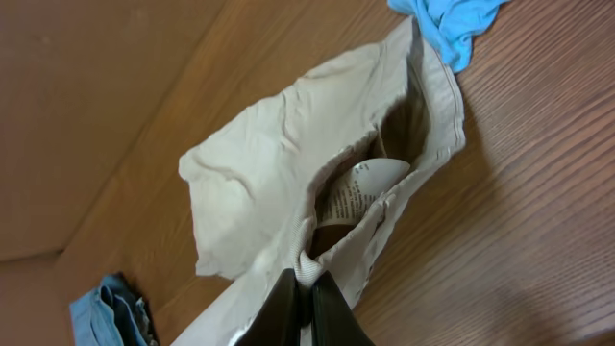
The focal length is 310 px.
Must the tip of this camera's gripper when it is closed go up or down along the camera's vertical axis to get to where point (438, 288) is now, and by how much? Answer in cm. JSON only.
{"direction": "down", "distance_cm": 11.0}

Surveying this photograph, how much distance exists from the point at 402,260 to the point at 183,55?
58.1 centimetres

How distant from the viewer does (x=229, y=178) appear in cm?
55.6

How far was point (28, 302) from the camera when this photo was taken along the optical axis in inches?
36.54

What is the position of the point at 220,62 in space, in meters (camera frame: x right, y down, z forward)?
(-0.165, -0.214, 0.610)

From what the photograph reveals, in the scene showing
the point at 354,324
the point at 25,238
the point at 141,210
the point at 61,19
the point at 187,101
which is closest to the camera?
the point at 354,324

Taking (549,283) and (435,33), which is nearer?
(549,283)

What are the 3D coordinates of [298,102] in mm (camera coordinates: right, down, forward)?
(-10, -107, 481)

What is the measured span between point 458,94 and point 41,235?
1.10 m

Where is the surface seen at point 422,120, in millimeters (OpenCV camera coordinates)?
(140, -61, 370)

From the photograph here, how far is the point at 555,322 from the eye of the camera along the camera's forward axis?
12.64 inches

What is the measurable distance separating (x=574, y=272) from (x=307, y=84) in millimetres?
392

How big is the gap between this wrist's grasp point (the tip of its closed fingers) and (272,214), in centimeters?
41.1

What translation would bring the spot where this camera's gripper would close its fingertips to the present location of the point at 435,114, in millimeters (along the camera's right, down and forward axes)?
(153, -101, 268)

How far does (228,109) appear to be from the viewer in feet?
1.95

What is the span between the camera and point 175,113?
0.69 metres

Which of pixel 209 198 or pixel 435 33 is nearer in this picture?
pixel 435 33

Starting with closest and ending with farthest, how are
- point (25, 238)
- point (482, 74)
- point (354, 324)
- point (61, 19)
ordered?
1. point (354, 324)
2. point (482, 74)
3. point (61, 19)
4. point (25, 238)

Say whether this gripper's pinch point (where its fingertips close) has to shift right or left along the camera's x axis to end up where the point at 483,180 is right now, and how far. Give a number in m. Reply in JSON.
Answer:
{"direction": "right", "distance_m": 0.208}

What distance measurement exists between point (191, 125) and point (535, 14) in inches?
23.11

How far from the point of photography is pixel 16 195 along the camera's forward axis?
2.337 feet

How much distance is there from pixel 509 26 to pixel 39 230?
1.14 metres

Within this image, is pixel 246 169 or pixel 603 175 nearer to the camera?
pixel 603 175

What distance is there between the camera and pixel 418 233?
0.40 meters

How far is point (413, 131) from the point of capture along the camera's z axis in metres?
0.37

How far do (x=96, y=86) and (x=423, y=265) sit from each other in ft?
2.16

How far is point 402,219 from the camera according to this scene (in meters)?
0.41
